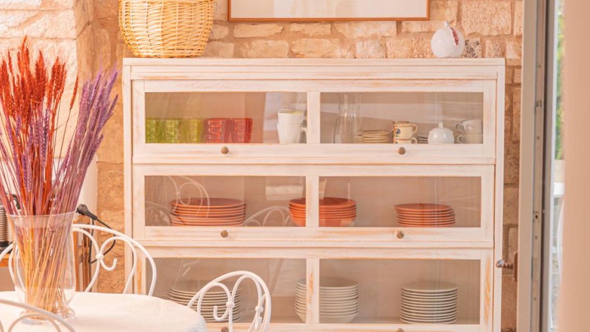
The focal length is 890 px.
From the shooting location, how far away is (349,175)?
3553 millimetres

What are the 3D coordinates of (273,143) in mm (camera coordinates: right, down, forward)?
(-87, -91, 3580)

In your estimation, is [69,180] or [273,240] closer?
[69,180]

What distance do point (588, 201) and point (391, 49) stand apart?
110 inches

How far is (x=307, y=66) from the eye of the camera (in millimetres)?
3535

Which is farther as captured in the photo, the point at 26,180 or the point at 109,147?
the point at 109,147

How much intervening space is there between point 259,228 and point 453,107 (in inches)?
36.1

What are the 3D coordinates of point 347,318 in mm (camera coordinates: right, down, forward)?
(213, 622, 3640)

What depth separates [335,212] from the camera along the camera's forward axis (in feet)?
11.8

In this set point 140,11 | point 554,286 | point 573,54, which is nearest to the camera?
point 573,54

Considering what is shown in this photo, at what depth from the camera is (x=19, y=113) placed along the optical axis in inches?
85.5

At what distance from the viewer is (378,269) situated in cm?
365

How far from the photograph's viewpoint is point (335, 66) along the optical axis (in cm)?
353

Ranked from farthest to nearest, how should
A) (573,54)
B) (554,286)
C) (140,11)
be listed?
(140,11), (554,286), (573,54)

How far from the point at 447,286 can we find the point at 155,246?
1.19 metres

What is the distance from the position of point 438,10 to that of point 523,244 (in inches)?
76.9

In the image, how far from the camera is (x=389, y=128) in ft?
11.8

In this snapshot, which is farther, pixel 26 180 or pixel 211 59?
pixel 211 59

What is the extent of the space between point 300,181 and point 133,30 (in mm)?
897

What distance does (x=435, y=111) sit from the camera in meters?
3.58

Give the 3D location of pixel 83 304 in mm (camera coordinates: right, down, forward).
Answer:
(-632, 416, 2649)

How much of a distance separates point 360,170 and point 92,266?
1.27 m

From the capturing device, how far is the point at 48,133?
7.21 feet
